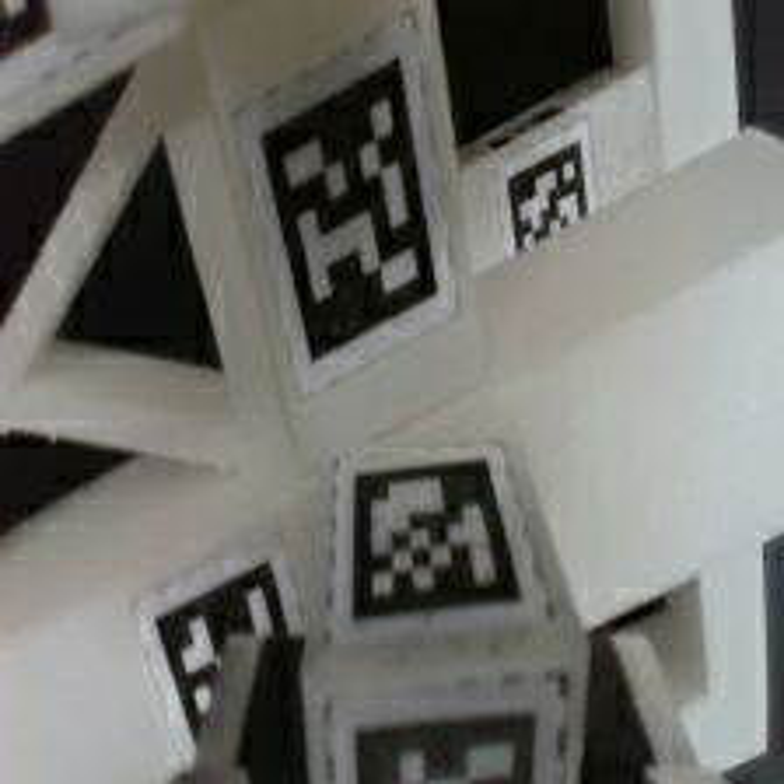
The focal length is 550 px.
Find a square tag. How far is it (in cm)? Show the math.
Position in the image: (435, 540)
Endpoints: (332, 549), (524, 530)
Apparent span = √((524 − 332)² + (549 − 530)²) = 193 px
True span ≈ 2.4 cm
Depth = focal length × true span / apparent span = 550 × 2.4 / 193 = 6.8 cm
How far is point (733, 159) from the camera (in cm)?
10.2
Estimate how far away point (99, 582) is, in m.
0.09
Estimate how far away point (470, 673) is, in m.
0.06
